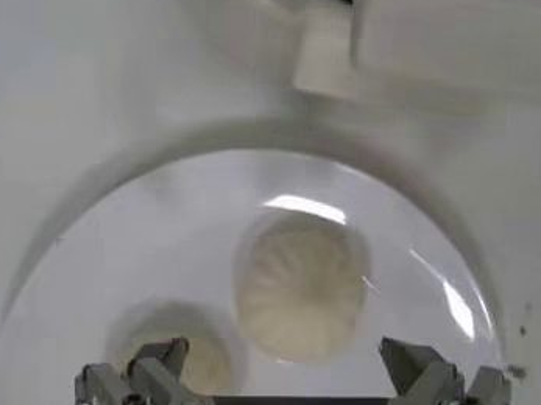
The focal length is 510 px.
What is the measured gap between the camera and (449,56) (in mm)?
142

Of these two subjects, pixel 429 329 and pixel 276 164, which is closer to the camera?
pixel 276 164

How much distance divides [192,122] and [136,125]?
3.5cm

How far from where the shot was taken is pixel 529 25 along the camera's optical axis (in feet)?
0.466

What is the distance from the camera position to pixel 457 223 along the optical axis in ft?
1.138

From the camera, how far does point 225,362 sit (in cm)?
31.1

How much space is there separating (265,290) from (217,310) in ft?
0.135

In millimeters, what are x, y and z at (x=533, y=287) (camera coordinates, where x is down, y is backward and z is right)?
(59, -353, 182)

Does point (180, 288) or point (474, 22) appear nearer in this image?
point (474, 22)

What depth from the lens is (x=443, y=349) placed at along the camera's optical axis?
1.086ft

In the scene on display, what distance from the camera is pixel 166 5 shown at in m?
0.329

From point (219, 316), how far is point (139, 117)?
135mm

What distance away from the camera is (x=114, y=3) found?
0.325 meters

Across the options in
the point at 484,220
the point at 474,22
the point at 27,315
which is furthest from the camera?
the point at 484,220

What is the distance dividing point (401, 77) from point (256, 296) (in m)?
0.181

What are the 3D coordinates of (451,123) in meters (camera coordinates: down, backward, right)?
(-0.053, -0.350, 0.122)

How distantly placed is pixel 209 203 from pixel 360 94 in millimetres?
133

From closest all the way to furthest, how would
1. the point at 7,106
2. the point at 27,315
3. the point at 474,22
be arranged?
the point at 474,22, the point at 27,315, the point at 7,106

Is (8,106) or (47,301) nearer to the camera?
(47,301)

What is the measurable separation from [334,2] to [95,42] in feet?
0.624

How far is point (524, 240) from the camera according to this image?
35.3 cm

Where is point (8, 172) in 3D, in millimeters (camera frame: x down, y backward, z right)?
(-18, -311, -161)

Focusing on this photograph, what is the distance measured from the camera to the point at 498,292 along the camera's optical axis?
1.145ft
